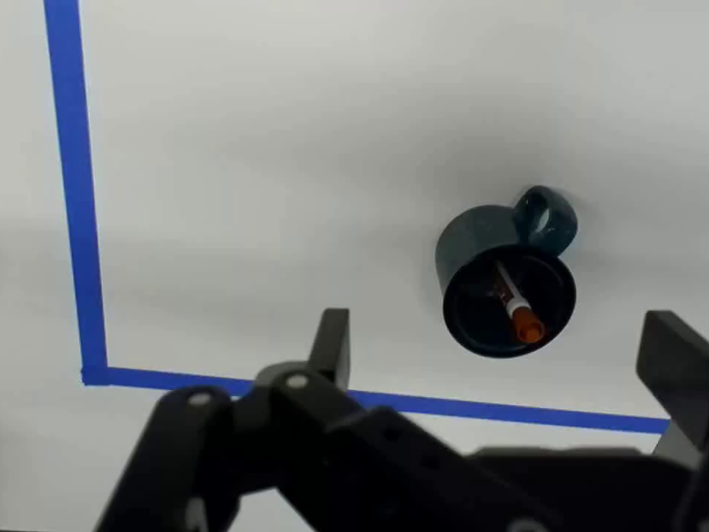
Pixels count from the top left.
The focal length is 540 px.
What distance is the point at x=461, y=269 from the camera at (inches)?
15.7 inches.

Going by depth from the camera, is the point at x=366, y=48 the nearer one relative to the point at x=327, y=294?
Yes.

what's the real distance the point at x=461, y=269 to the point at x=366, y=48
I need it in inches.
7.1 inches.

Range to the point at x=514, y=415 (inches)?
23.0 inches.

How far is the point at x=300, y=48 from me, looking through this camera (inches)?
16.0 inches.

